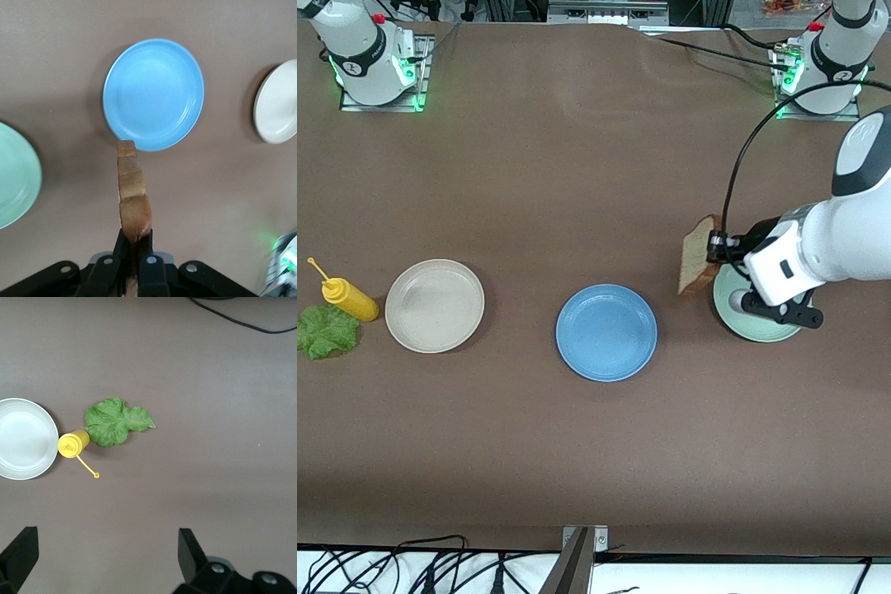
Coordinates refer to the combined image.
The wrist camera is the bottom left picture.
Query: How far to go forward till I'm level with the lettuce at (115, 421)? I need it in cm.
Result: 43
